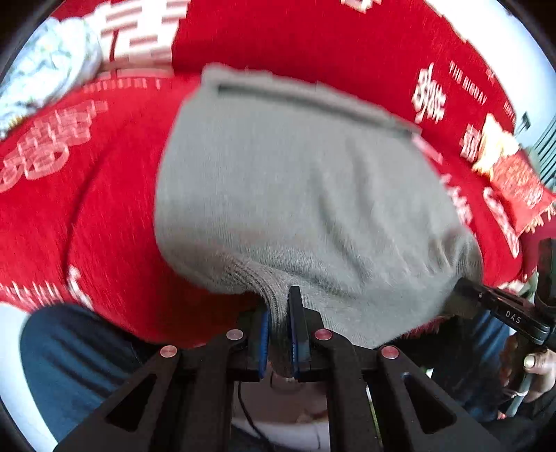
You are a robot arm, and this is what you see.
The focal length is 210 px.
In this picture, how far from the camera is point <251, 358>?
Roughly 6.5 cm.

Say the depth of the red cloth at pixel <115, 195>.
Approximately 15.0 cm.

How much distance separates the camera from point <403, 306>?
I'd say 15.4 cm.

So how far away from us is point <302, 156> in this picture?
I'd estimate 20.9 cm.

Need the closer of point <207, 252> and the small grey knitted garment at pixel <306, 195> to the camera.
It's point <207, 252>.

